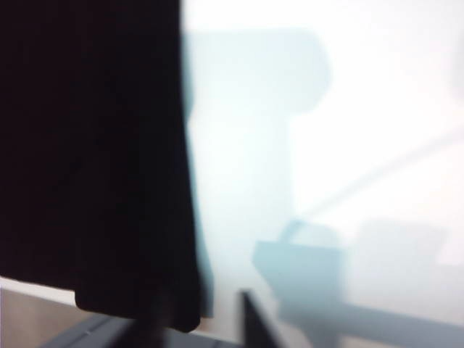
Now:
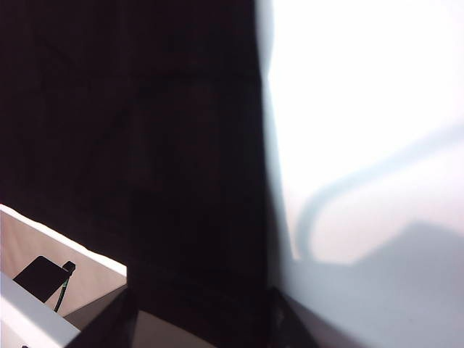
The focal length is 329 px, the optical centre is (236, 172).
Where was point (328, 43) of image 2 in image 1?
[235, 110]
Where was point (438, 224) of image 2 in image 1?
[301, 212]
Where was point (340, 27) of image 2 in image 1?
[241, 102]
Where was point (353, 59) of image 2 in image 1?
[249, 120]
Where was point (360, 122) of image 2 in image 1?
[255, 155]
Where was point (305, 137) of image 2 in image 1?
[224, 166]
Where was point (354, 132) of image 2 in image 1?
[252, 161]
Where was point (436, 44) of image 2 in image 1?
[288, 113]
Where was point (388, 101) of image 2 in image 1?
[268, 143]
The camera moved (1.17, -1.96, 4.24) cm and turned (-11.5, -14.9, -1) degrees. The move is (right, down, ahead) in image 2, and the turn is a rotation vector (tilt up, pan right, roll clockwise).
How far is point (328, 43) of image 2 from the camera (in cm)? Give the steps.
Match in image 1: (235, 110)
Lens distortion: small
Corrected for the turn = (235, 110) rotated by (11.5, 14.9, 1) degrees = (327, 35)
Disparity in y = 35 − 43 = -8 px, too small to triangulate
Depth by eye ≈ 7.2 cm
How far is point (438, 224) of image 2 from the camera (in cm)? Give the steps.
Match in image 1: (301, 212)
Lens distortion: small
Corrected for the turn = (301, 212) rotated by (11.5, 14.9, 1) degrees = (396, 148)
Disparity in y = 148 − 224 = -76 px
Pixels from centre = 148 − 172 = -24 px
Depth = (focal length × move down − pixels from centre × move ahead) ÷ disparity = (329 × (-1.96) − (-24) × 4.24) ÷ (-76) = (-644.84 − (-101.76)) ÷ (-76) = -543.08 ÷ (-76) = 7.1 cm
